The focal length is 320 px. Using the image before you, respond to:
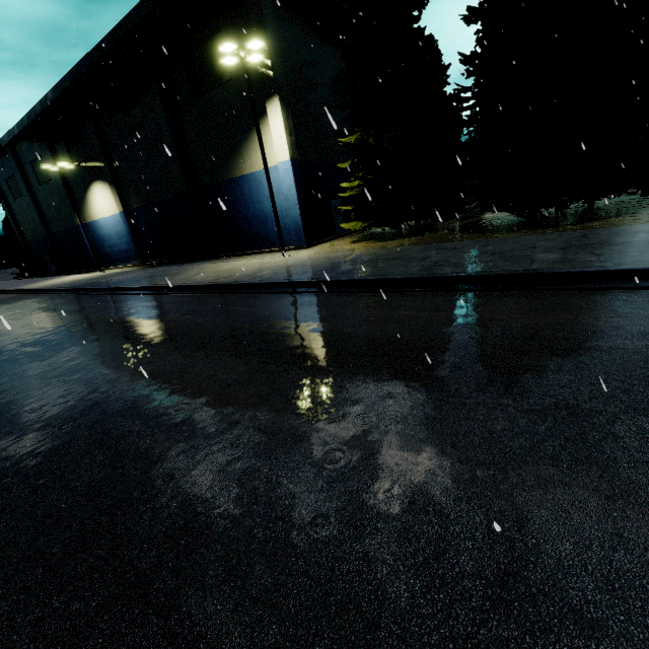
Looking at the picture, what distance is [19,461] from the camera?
400cm

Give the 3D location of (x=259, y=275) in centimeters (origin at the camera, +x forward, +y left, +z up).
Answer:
(1289, 260, 195)

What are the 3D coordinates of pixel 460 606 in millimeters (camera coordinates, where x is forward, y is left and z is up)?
(1865, -784, -1623)

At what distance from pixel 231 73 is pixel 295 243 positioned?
10.6 metres

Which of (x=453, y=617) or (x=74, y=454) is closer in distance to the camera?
(x=453, y=617)

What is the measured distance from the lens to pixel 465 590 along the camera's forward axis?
6.35 ft

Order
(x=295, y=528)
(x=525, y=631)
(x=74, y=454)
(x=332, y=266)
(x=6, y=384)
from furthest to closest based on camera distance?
1. (x=332, y=266)
2. (x=6, y=384)
3. (x=74, y=454)
4. (x=295, y=528)
5. (x=525, y=631)

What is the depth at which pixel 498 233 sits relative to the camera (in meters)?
13.3

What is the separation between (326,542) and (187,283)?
13495mm

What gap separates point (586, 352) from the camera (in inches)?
163

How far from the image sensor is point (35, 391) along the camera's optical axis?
6070mm

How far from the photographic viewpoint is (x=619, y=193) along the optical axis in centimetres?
1388

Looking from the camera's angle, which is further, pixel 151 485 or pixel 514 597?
pixel 151 485

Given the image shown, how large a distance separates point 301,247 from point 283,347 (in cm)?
1578

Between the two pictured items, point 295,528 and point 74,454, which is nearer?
point 295,528

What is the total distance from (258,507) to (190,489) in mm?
788

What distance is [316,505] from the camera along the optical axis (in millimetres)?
2674

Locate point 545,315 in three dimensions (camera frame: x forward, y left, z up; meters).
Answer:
(5.37, -3.65, 0.14)

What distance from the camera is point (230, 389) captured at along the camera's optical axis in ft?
15.8

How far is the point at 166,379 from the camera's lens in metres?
5.57

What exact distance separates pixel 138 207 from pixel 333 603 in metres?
34.6

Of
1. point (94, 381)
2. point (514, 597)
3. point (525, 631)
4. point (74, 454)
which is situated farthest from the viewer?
point (94, 381)

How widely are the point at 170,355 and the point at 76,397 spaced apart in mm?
1677
